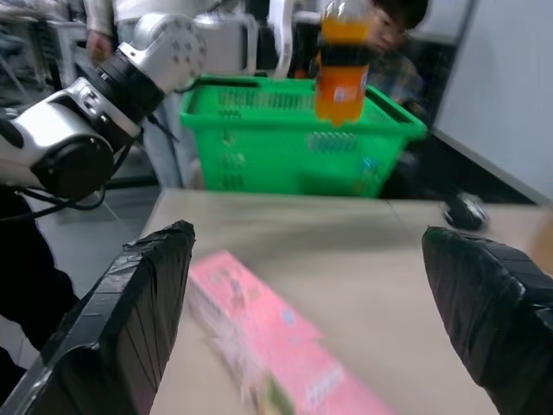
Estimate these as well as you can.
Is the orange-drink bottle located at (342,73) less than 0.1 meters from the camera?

No

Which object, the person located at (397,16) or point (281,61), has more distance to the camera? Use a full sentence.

Of the pair the person located at (397,16) and point (281,61), the one farther out is the person located at (397,16).

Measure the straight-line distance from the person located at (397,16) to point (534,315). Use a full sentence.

A string stretched from the person located at (397,16) to point (534,315) would measure 1.030 meters.

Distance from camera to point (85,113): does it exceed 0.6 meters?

No

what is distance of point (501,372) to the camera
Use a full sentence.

Measured from the camera, point (501,372) is 0.067 meters away.

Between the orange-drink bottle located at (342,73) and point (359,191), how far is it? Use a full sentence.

Taking depth into account, point (359,191) and the orange-drink bottle located at (342,73) are 0.323 meters apart.

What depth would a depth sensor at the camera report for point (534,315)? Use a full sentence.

The picture puts point (534,315) at a depth of 0.060 meters.

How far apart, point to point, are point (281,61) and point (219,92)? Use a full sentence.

Point (281,61) and point (219,92) sit about 0.445 meters from each other.

